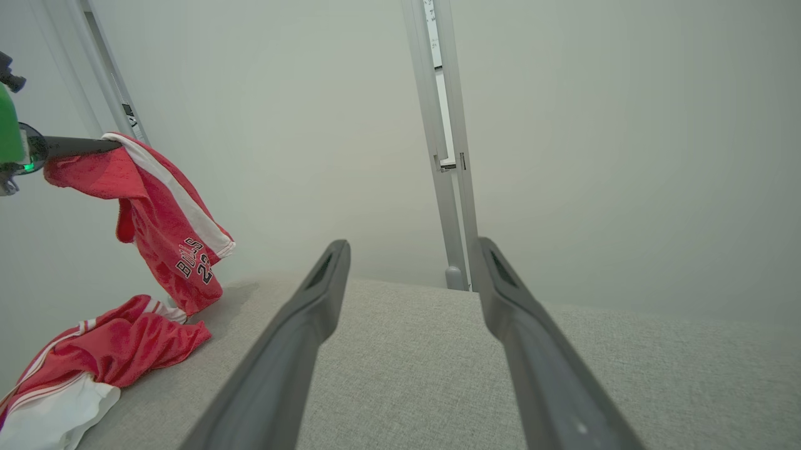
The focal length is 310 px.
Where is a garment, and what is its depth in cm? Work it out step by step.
Position in the image: (165, 222)
Edge pixels: (122, 241), (185, 176)
Size in the image = √((185 - 122)² + (241 - 176)²) = 91 px
Physical size ≈ 12.2 cm
Depth = focal length × physical size / size in the image = 310 × 12.2 / 91 = 41.6 cm
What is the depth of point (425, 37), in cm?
56.5
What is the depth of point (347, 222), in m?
0.821
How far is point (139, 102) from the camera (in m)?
1.007
